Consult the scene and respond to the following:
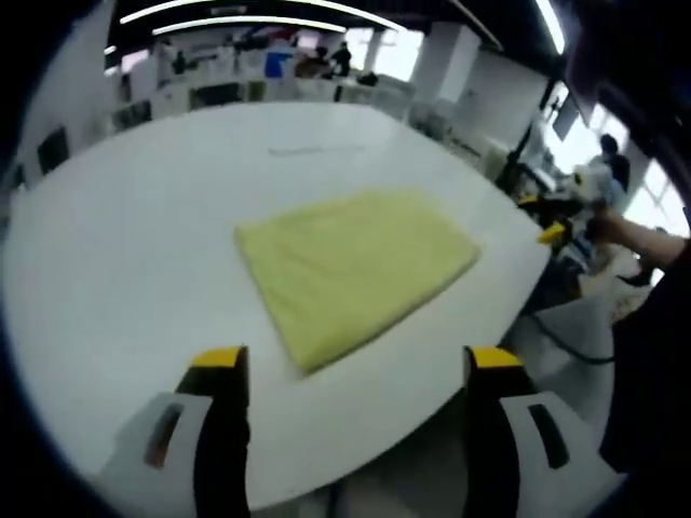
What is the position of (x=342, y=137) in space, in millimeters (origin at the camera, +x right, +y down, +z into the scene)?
(-35, -362, 657)

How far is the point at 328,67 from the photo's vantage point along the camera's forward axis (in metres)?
2.07

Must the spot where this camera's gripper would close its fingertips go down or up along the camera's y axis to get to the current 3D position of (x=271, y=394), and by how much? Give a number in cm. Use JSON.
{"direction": "down", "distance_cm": 8.6}

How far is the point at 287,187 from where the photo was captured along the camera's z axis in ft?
1.33

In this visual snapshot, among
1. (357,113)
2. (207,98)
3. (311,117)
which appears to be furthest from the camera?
(207,98)

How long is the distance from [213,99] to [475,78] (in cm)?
503.3

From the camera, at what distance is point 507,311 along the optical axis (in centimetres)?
32.2

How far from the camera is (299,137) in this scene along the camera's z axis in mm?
590

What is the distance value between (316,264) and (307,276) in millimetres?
23

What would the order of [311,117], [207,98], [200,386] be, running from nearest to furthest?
[200,386] → [311,117] → [207,98]

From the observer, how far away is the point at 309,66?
1.87 metres

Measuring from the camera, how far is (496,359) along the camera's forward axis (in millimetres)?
92

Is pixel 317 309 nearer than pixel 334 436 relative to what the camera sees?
No

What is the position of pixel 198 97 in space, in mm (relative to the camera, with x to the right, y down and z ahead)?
(-1756, -1749, 1679)

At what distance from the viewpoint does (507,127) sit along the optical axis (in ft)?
11.12

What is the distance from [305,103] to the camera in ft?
3.04

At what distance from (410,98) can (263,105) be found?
2231 millimetres

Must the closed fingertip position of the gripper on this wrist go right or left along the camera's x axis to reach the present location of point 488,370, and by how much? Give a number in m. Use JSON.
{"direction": "right", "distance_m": 0.066}

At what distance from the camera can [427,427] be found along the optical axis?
183 millimetres

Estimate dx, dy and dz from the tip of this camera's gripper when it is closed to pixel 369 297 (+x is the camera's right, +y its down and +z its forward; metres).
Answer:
(0.022, 0.005, 0.160)

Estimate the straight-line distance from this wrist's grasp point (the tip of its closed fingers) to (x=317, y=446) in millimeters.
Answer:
136

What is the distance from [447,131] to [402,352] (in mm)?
3661

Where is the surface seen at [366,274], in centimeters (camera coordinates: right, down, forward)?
(1.7, 2.9, 30.7)

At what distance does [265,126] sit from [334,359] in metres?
0.70

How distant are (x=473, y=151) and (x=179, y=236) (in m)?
5.39

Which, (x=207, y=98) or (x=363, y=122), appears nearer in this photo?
(x=363, y=122)

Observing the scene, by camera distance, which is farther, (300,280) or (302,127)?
(302,127)
